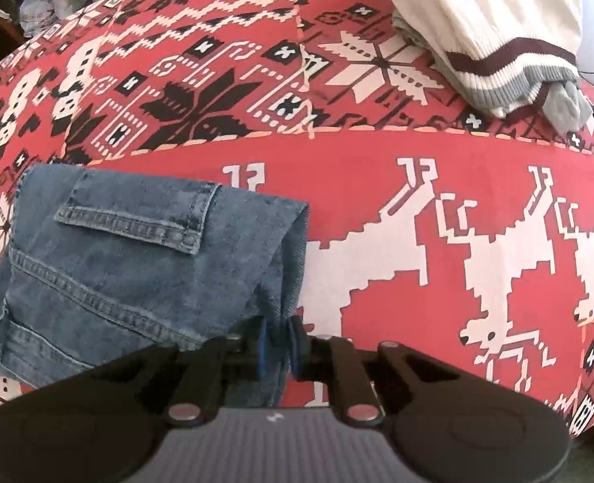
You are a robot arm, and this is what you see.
(1) how far away is the point at x=128, y=125 from the camera in this shot
Solution: From the lens, the point at x=128, y=125 is about 20.6cm away.
(2) Which one is closer to the lens, the point at x=190, y=460 or the point at x=482, y=54, in this image?
Solution: Between the point at x=190, y=460 and the point at x=482, y=54, the lens is nearest to the point at x=190, y=460.
(3) the camera and the point at x=413, y=305 more than 20cm apart? Write 1 for yes and 0 for no.
Solution: 0
(4) Camera distance of the point at x=513, y=160?
Solution: The point at x=513, y=160 has a depth from the camera of 17.8cm.
(5) Compute the depth of the point at x=361, y=194 in camera coordinates.
Solution: The depth of the point at x=361, y=194 is 18.1cm.
